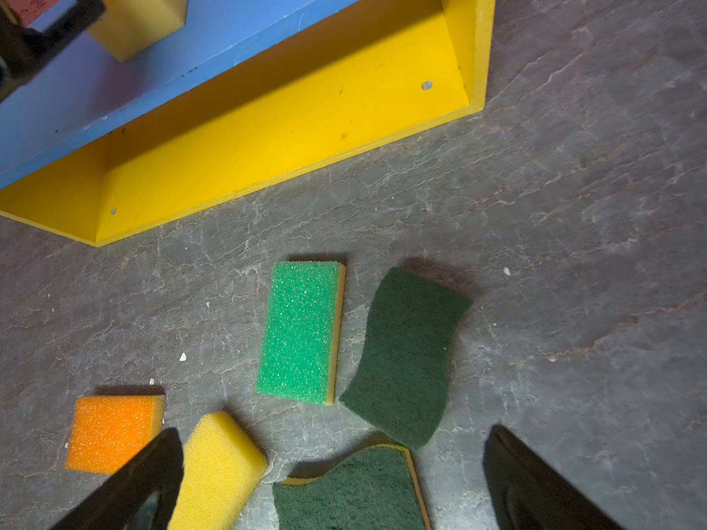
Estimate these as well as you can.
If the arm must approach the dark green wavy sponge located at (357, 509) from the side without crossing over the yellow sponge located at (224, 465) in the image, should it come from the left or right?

right

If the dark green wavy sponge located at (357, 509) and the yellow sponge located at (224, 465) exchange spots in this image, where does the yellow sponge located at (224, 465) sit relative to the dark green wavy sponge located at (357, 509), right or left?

right

